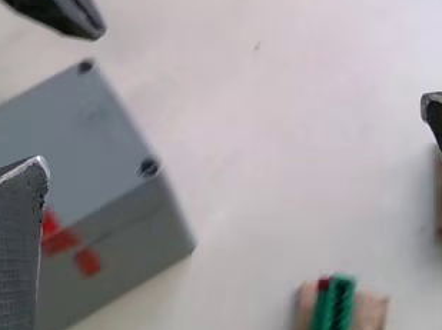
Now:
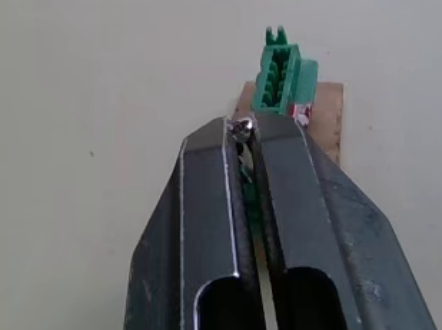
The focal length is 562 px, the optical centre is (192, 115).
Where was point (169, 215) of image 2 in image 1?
on the gripper
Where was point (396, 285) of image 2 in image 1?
on the gripper
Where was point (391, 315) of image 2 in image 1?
on the gripper
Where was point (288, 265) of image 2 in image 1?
on the gripper
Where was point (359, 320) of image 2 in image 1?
on the gripper
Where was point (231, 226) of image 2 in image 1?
on the gripper
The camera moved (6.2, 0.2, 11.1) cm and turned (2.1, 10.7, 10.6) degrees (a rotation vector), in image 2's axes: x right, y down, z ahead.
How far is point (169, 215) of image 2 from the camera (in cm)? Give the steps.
Match in image 1: it moves with the camera, so can't triangulate
Depth ≈ 7.4 cm
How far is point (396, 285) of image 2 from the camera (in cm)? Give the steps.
Match in image 1: it moves with the camera, so can't triangulate
Depth ≈ 6.1 cm
